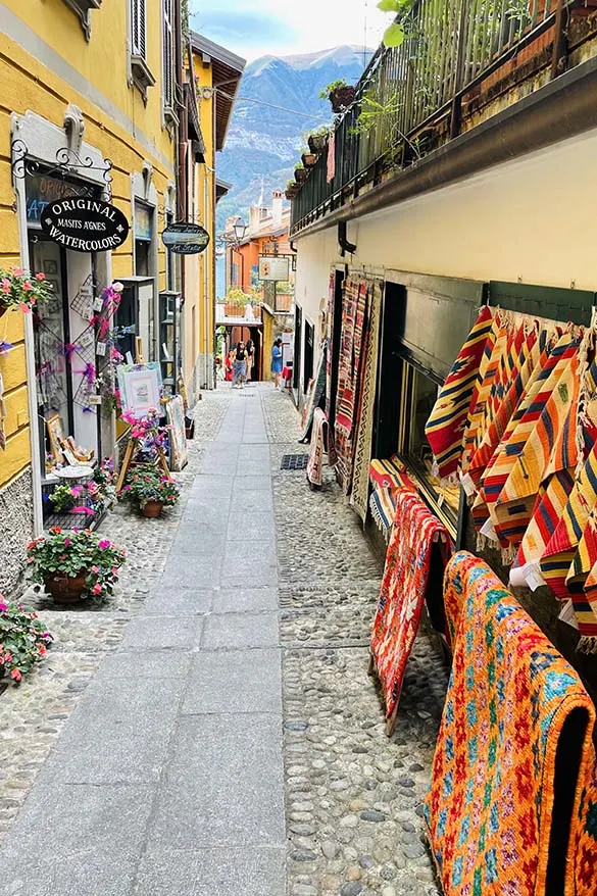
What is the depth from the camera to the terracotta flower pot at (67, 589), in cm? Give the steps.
Edges: (44, 589), (85, 589)
True size parallel to the image plane ≈ 30.3 cm
Size in the image = 85 - 44 = 41 px
Focal length ≈ 770 px
Distance from the camera = focal length · true size / size in the image = 770 · 30.3 / 41 = 569.0 cm
